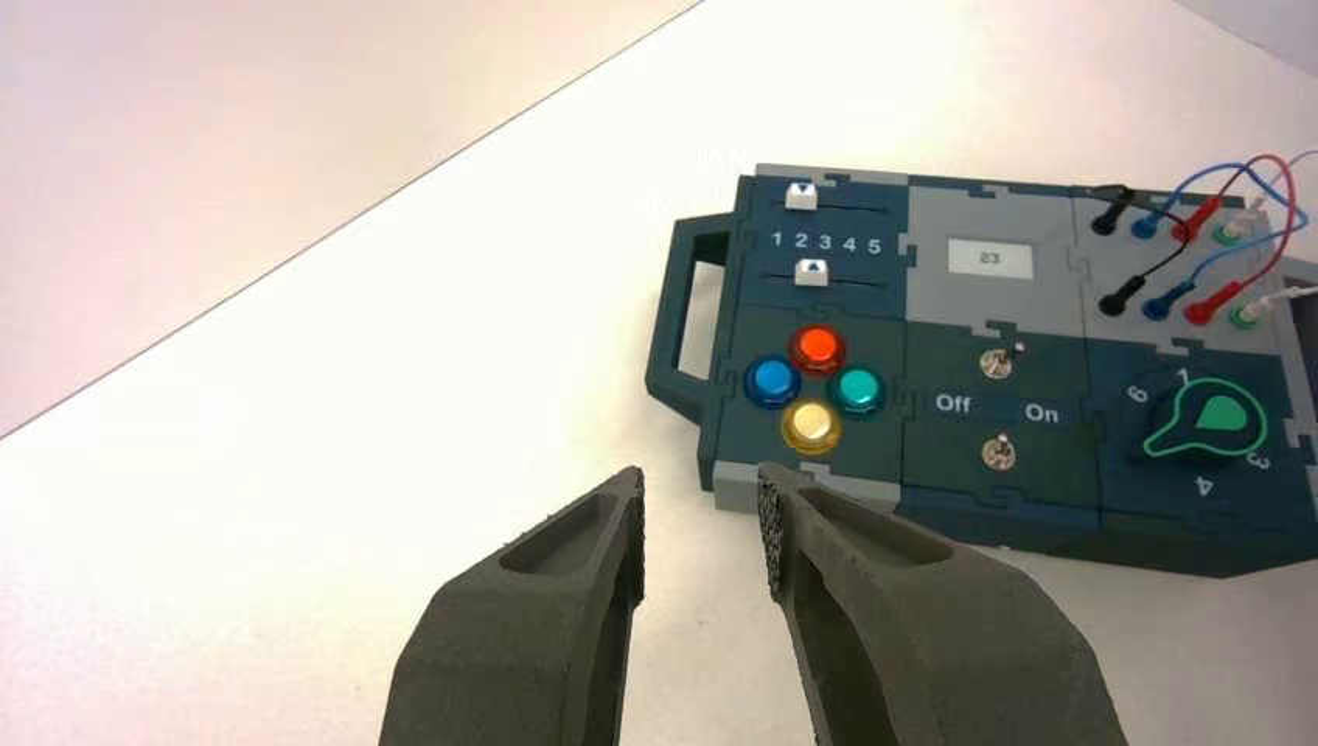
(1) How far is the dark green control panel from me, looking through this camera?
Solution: 15.2 inches
